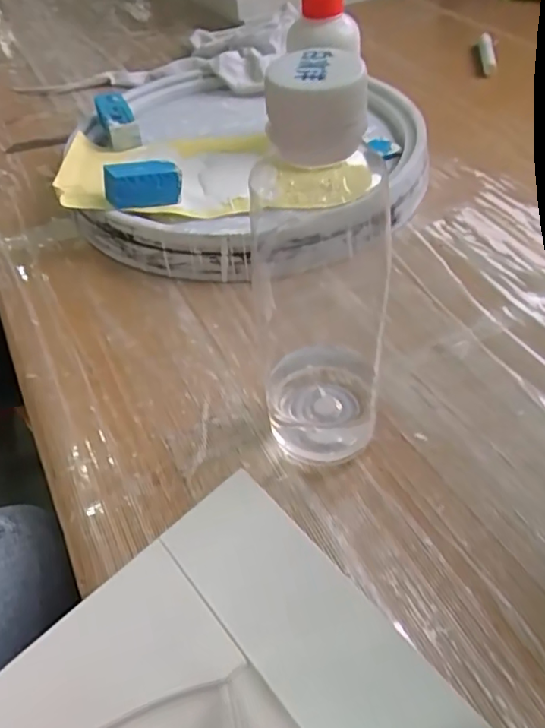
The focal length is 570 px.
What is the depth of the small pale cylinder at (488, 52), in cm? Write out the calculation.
Endpoints: (482, 33), (491, 75)
Actual size ≈ 4.6 cm
Size in pixels = sqrt((491 - 482)^2 + (75 - 33)^2) = 43 px
Depth = focal length * actual size / size in pixels = 570 * 4.6 / 43 = 61.0 cm
